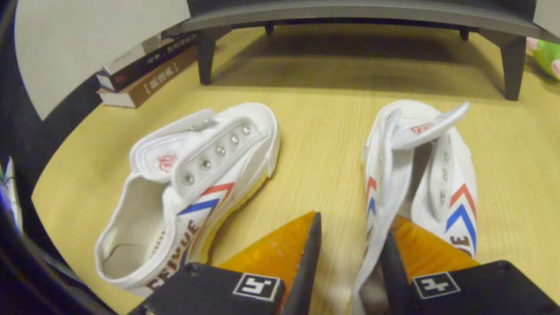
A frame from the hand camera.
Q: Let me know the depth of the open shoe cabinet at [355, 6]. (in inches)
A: 6.9 in
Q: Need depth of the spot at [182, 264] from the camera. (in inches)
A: 5.4 in
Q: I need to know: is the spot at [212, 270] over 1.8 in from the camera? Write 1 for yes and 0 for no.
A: 1
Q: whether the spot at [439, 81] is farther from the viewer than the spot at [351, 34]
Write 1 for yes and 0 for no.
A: 0
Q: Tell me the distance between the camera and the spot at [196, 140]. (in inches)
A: 7.4 in
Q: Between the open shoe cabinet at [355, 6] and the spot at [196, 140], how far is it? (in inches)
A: 7.7 in
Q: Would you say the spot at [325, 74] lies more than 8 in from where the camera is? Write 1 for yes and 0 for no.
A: 1
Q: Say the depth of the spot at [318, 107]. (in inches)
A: 10.8 in
